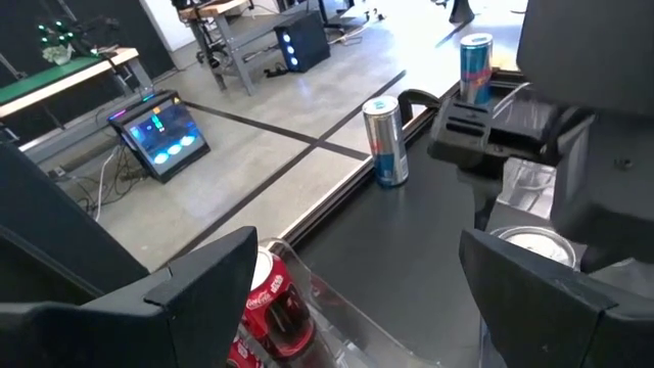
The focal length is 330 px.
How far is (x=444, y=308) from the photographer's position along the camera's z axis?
0.37 meters

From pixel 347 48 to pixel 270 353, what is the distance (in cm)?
377.1

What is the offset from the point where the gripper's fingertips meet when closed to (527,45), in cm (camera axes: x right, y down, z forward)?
(5.7, -6.7, 0.1)

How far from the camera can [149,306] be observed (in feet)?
0.19

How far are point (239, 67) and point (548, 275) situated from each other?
11.573 feet

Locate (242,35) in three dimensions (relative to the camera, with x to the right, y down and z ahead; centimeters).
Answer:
(-84.9, -146.6, 318.2)

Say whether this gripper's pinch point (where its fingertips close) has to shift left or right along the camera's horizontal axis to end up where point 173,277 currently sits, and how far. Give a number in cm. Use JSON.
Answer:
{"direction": "left", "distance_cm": 4.3}

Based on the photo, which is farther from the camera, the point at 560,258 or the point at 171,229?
the point at 171,229

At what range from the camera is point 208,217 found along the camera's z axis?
202.2 cm

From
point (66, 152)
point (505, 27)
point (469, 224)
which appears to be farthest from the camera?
point (505, 27)

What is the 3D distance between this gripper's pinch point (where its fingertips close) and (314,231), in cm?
40.7

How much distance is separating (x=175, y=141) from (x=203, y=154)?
0.26 m

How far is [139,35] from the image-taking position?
396.0 cm

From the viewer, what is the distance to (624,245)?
134 millimetres

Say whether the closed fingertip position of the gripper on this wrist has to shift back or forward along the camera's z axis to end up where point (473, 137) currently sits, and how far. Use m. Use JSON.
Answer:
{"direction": "forward", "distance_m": 0.087}

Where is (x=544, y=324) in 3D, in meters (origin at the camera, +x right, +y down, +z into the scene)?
(0.046, 0.030, 0.071)

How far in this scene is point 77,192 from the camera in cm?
244.0

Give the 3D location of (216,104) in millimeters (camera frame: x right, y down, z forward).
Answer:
(-1190, -856, 3436)

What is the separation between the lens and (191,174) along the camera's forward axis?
247.3 centimetres

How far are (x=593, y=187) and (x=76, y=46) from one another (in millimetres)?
3214

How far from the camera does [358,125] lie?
2.40 metres

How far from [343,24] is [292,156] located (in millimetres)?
2516

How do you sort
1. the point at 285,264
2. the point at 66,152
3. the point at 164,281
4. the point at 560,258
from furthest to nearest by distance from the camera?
the point at 66,152, the point at 285,264, the point at 560,258, the point at 164,281

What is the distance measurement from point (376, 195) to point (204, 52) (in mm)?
3689

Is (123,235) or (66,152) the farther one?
(66,152)

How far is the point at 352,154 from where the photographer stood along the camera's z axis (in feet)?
6.99

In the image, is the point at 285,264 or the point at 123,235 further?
the point at 123,235
